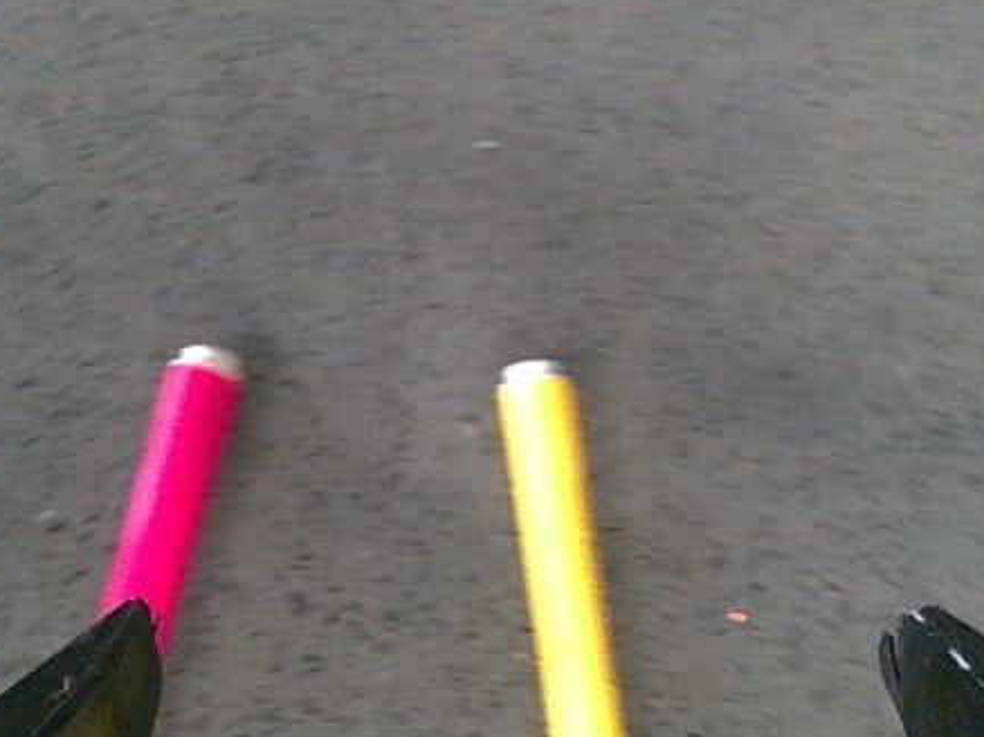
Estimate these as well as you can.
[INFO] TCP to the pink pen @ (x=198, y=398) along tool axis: 103 millimetres.
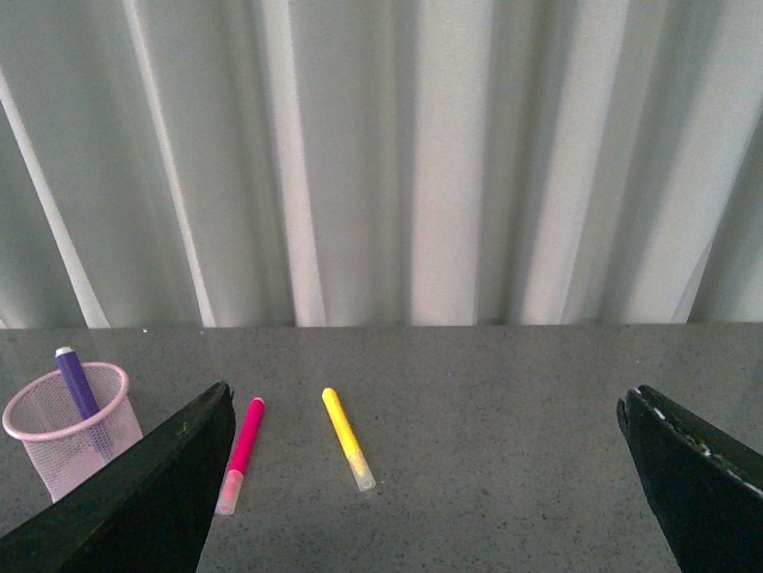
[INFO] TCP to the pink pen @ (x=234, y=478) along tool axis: 206 millimetres.
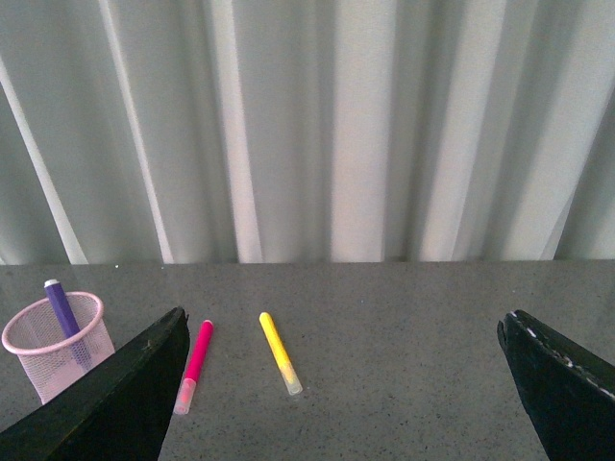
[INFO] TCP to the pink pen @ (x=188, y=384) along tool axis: 205 millimetres.
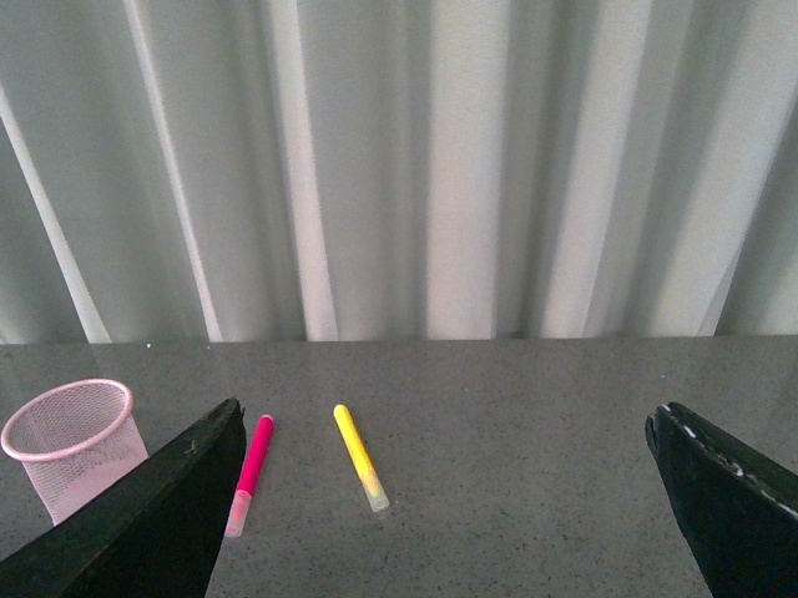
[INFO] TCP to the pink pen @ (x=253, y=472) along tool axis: 235 millimetres.
